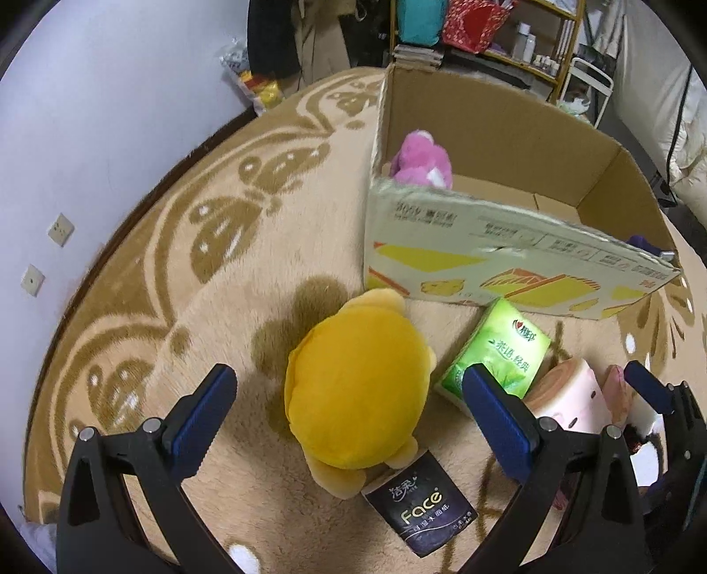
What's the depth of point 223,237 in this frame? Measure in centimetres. I'd say 23.6 centimetres.
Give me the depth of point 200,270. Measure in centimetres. About 22.2 centimetres from the camera.
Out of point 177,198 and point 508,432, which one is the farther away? Point 177,198 is further away.
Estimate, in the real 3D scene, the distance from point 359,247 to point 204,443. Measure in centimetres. I'd say 17.5 centimetres.
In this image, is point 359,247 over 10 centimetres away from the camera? yes
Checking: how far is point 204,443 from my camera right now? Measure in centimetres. Maybe 7.1 centimetres.
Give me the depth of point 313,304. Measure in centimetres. The camera is 19.2 centimetres from point 313,304.
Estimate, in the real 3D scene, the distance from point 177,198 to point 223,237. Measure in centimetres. About 10.4 centimetres.
